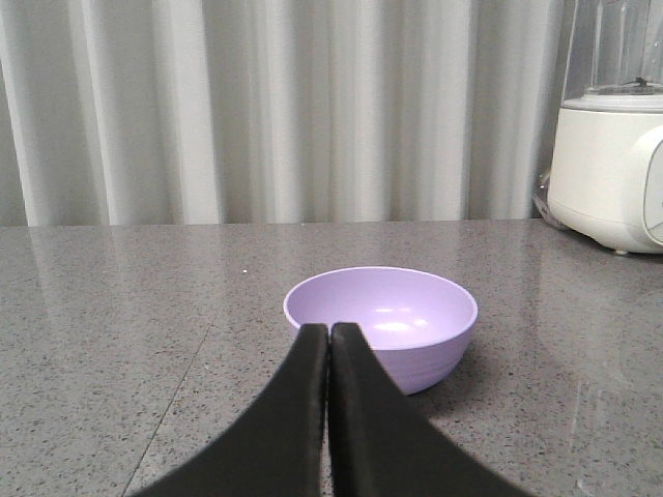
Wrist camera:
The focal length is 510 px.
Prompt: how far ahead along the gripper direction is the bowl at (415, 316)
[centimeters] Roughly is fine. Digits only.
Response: 25

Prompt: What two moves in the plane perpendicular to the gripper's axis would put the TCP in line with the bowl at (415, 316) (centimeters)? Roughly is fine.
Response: right: 7 / down: 14

